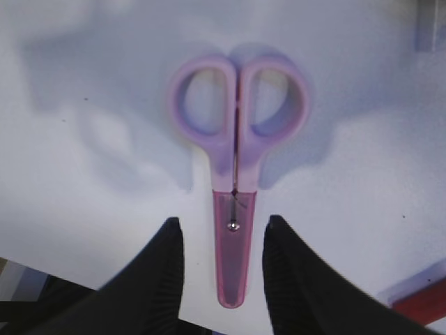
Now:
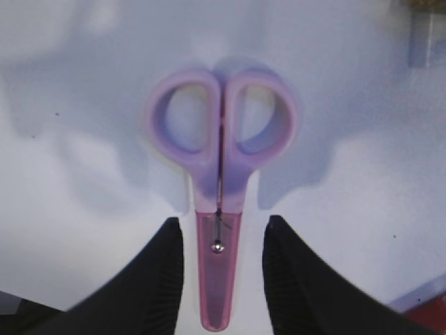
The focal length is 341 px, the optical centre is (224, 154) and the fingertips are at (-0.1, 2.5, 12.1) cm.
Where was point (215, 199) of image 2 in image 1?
[231, 179]
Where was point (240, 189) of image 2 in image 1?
[254, 169]
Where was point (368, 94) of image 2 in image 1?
[376, 78]
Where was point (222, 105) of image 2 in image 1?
[238, 89]
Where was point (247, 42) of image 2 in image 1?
[262, 29]
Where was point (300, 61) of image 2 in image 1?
[312, 47]
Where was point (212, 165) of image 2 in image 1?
[228, 146]
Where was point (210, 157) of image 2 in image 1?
[226, 138]
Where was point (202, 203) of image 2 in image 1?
[219, 183]
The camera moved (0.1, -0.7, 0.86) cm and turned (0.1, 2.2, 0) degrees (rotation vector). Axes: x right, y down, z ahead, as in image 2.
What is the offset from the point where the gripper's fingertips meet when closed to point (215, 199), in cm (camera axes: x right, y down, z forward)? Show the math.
In image 1: (231, 179)
Lens distortion: small
Corrected for the turn = (231, 179) rotated by (-0.1, -2.2, 0) degrees = (218, 180)
Shift in y = 180 - 199 = -19 px
Pixels from centre = 180 - 154 = 26 px
Depth = (focal length * move down - pixels from centre * move ahead) / shift = (341 * (-0.7) - 26 * 0.86) / (-19) = (-238.7 - 22.36) / (-19) = -261.06 / (-19) = 13.7 cm
Right of the camera = (x - centre x) * depth / focal length = (215 - 224) * 13.7 / 341 = -0.4 cm
Down from the camera = (y - centre y) * depth / focal length = (199 - 154) * 13.7 / 341 = 1.8 cm
Offset = (right, down, depth) - fingertips = (-0.4, 1.8, 13.7) - (-0.1, 2.5, 12.1) = (-0.3, -0.7, 1.6) cm
Would closing now pinch that exact spot? no
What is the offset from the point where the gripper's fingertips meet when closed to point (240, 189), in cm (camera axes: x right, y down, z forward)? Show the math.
In image 1: (254, 169)
Lens distortion: small
Corrected for the turn = (254, 169) rotated by (-0.1, -2.2, 0) degrees = (241, 170)
Shift in y = 170 - 189 = -19 px
Pixels from centre = 170 - 154 = 16 px
Depth = (focal length * move down - pixels from centre * move ahead) / shift = (341 * (-0.7) - 16 * 0.86) / (-19) = (-238.7 - 13.76) / (-19) = -252.46 / (-19) = 13.3 cm
Right of the camera = (x - centre x) * depth / focal length = (240 - 224) * 13.3 / 341 = 0.6 cm
Down from the camera = (y - centre y) * depth / focal length = (189 - 154) * 13.3 / 341 = 1.4 cm
Offset = (right, down, depth) - fingertips = (0.6, 1.4, 13.3) - (-0.1, 2.5, 12.1) = (0.7, -1.1, 1.2) cm
Would closing now pinch that exact spot? no
